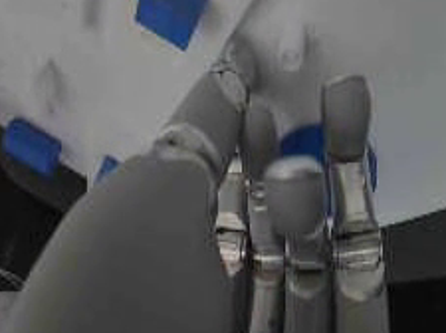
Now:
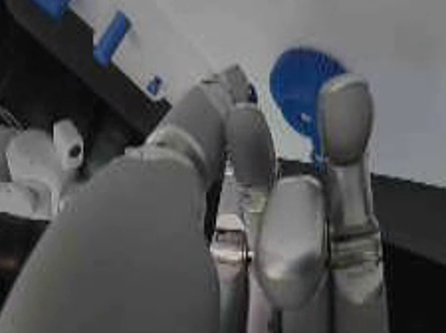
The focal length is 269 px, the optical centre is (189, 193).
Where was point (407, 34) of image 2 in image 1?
[404, 63]
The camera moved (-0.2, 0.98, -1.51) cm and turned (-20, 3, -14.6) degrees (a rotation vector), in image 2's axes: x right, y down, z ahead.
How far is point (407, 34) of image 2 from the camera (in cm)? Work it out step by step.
Match in image 1: (404, 63)
Lens distortion: too large to triangulate
Depth by eye ≈ 8.6 cm
